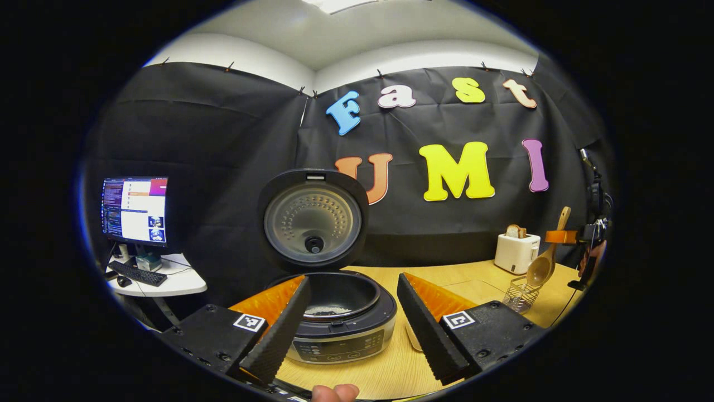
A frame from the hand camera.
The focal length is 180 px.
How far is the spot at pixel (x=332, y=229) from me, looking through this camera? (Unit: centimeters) 35 centimeters.
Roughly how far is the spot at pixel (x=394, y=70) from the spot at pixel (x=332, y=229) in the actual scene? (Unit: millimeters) 1192 millimeters.
